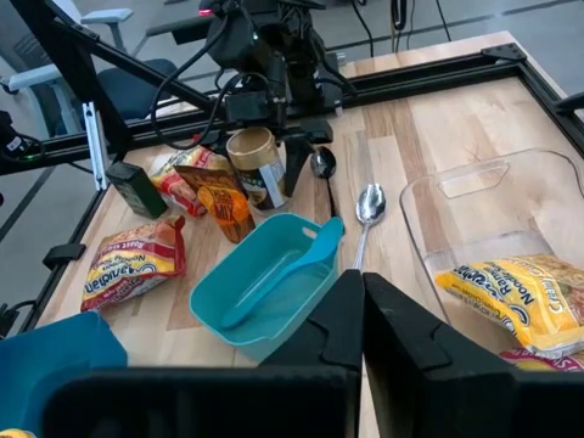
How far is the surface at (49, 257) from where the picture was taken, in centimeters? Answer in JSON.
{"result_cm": 60.1}
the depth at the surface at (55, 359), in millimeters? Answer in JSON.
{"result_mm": 451}
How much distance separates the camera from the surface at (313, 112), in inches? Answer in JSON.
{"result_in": 27.8}
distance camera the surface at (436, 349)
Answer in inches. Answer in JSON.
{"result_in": 2.4}
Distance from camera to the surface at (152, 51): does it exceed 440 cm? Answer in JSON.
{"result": false}
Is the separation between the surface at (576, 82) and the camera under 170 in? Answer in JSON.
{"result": true}
